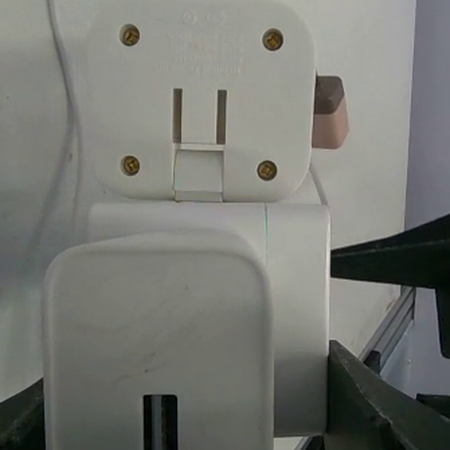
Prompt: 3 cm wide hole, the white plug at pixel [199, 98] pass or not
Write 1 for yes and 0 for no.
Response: 0

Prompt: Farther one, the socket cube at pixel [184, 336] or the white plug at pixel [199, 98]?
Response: the white plug

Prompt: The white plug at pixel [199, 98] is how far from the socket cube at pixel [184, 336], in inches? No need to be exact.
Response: roughly 3 in

